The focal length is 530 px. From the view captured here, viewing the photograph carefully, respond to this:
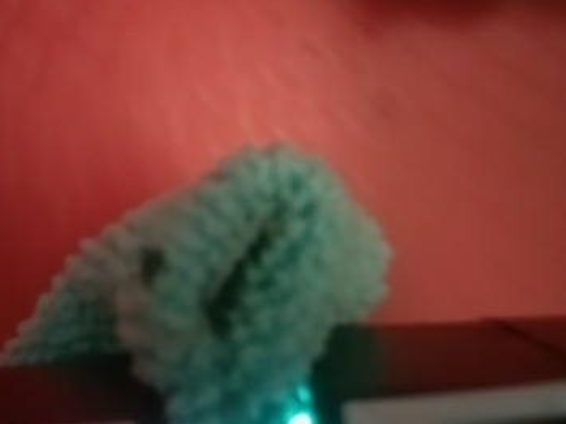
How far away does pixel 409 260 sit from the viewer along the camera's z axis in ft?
0.326

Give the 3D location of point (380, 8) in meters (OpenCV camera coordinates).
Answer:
(0.017, -0.036, 0.094)

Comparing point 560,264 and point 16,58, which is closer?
point 16,58

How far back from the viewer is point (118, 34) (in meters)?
0.086

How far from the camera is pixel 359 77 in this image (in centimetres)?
9.4

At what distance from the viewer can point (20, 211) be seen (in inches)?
3.35

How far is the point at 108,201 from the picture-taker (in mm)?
88

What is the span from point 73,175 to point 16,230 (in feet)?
0.043

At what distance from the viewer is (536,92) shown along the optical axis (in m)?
0.101

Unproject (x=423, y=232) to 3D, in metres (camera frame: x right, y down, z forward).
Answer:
(0.026, 0.004, 0.099)

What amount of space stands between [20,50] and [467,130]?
0.079m

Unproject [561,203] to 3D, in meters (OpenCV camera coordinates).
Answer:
(0.054, -0.002, 0.104)

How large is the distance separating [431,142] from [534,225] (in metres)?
0.027

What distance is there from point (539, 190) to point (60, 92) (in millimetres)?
89

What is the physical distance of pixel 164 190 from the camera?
0.293 ft

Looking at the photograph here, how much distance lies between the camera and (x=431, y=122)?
3.85 inches

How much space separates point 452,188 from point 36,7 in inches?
3.12

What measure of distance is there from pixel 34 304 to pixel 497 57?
0.093 metres

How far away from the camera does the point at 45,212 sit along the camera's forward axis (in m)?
0.086
